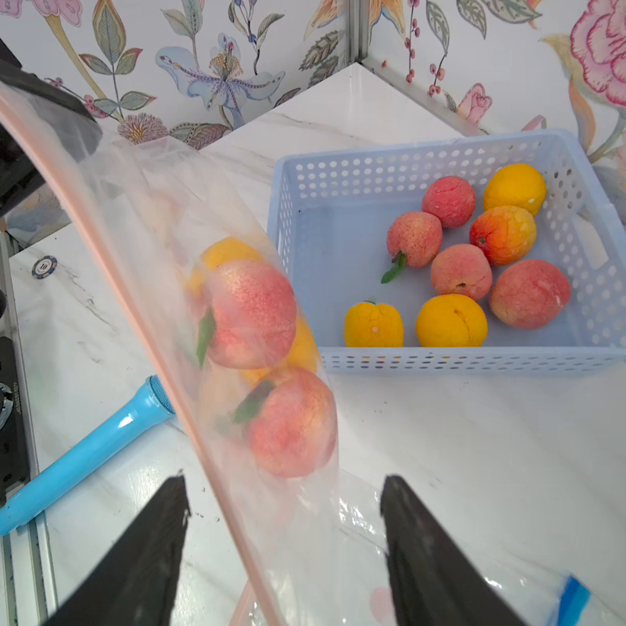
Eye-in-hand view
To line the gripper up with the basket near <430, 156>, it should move 176 millimeters right and 44 millimeters up.
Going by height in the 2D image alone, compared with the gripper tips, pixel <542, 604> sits lower.
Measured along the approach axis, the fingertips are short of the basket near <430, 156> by 386 millimeters.
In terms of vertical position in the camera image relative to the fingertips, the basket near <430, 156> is further up.
